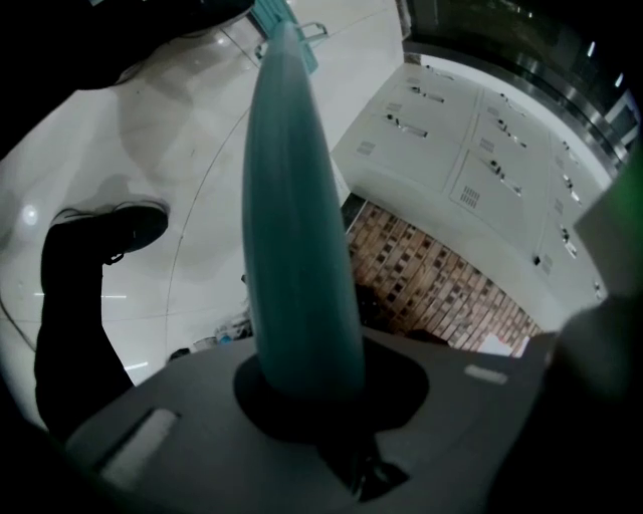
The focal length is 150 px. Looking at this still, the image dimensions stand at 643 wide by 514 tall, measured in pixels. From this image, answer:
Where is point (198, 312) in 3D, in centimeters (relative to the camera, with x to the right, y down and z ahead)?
(-52.2, 24.2, 50.9)

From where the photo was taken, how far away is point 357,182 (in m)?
0.726

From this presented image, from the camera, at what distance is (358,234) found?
0.927 meters

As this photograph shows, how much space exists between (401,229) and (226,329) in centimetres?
114.9

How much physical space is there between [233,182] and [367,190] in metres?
0.628

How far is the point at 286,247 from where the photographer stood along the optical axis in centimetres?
6.7

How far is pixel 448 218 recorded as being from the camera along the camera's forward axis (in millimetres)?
464

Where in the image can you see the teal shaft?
(296,222)

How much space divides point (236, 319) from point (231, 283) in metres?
0.298

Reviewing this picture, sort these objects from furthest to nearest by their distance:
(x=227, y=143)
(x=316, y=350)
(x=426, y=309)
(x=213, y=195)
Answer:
1. (x=426, y=309)
2. (x=213, y=195)
3. (x=227, y=143)
4. (x=316, y=350)

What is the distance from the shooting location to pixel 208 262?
0.451 metres

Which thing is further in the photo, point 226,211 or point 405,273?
point 405,273

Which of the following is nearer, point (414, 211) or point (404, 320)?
point (414, 211)

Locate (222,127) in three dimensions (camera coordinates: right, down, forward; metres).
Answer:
(-0.247, -0.315, 0.266)

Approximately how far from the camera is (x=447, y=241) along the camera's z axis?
0.646 m

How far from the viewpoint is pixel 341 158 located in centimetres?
57.1

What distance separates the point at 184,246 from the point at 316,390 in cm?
50.9

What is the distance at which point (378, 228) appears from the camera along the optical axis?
87.6cm
